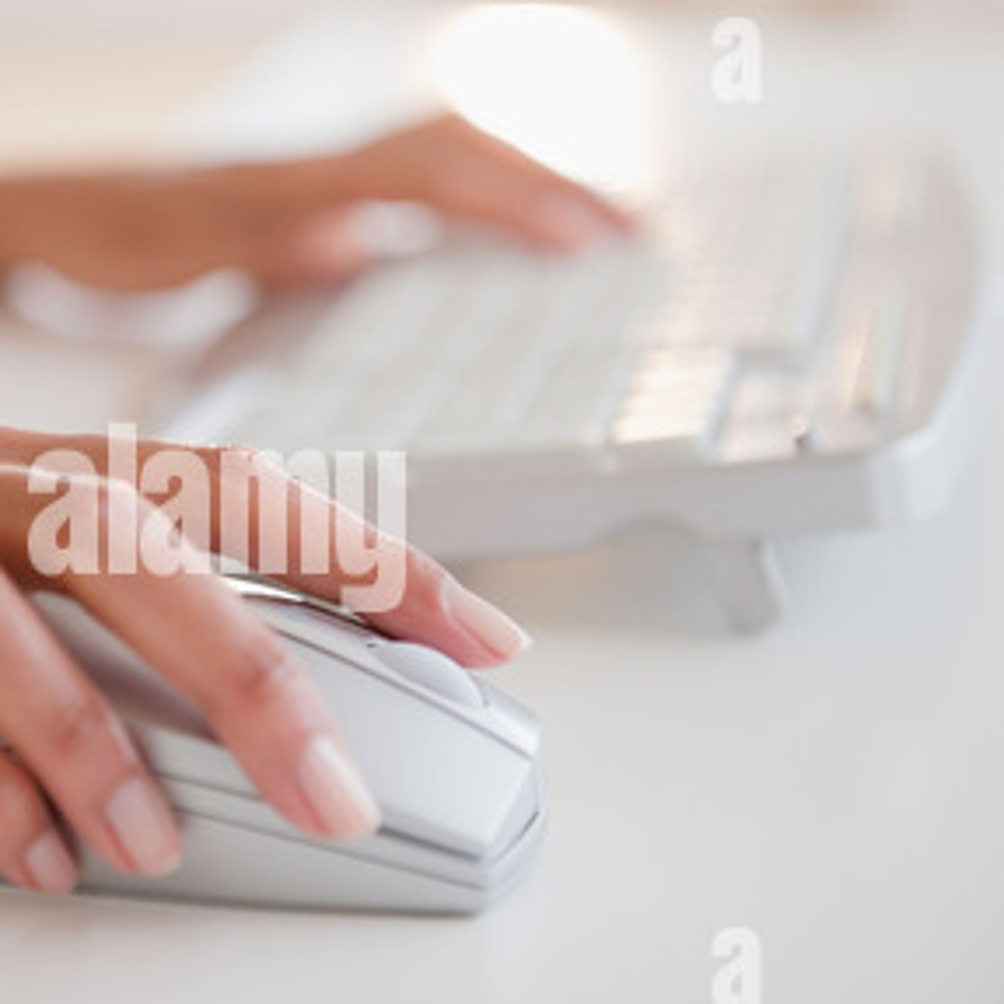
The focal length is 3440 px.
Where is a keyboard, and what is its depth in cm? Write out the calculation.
Position in the image: (652, 369)
Endpoints: (169, 425), (981, 320)
Apparent size = √((981 - 169)² + (425 - 320)²) = 819 px
True size ≈ 18.4 cm
Distance = focal length · true size / apparent size = 3440 · 18.4 / 819 = 77.3 cm
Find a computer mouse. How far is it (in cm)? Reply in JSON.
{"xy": [250, 844], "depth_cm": 58.6}
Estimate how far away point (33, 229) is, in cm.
101.6
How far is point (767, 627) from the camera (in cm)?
70.6
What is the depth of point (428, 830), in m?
0.583
